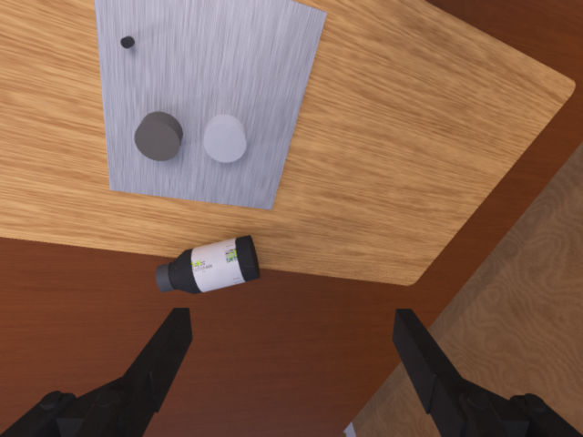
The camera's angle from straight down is 39 deg.
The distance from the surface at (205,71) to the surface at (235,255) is 16.8 centimetres.
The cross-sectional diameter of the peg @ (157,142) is 3.2 centimetres.
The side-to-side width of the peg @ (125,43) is 0.6 centimetres.
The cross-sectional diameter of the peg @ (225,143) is 3.3 centimetres.
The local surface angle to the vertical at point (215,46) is 90 deg.
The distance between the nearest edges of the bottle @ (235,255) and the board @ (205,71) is 3.3 centimetres.
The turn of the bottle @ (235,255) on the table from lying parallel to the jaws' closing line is 9 deg.
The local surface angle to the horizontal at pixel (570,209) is 90 deg.
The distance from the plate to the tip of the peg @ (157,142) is 2.2 centimetres.
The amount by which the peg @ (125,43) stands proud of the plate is 1.1 centimetres.
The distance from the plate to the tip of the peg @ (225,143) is 2.0 centimetres.
